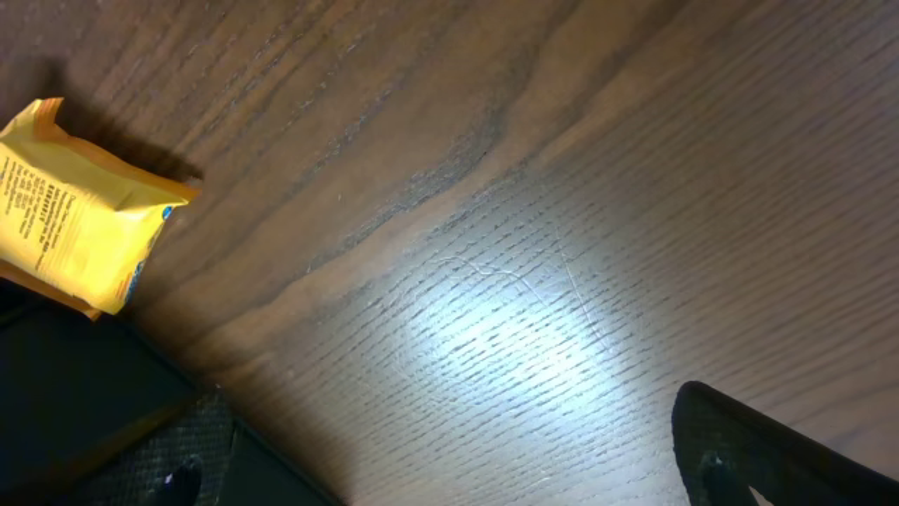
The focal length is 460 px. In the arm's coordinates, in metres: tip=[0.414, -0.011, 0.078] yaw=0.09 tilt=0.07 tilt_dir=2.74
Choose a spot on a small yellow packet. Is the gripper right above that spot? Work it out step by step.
Small yellow packet: at (86, 205)
Going straight down, the gripper lands at: (461, 252)
Offset right in the picture ≈ -0.125 m
Offset up in the picture ≈ 0.023 m
Picture right, in the arm's axes = (cos(yaw), sin(yaw)) = (cos(0.09), sin(0.09)) = (0.996, 0.090)
Picture up, in the arm's axes = (-sin(yaw), cos(yaw)) = (-0.090, 0.996)
Move = offset right · picture right + offset up · picture up = -0.125 · (0.996, 0.090) + 0.023 · (-0.090, 0.996) = (-0.127, 0.012) m
New position = tip + move = (0.414, -0.011) + (-0.127, 0.012) = (0.287, 0.001) m
Length of the move = √((-0.127)² + 0.012²) = 0.128 m
Lined up (within 0.02 m)? 0.128 ≥ 0.02, so no
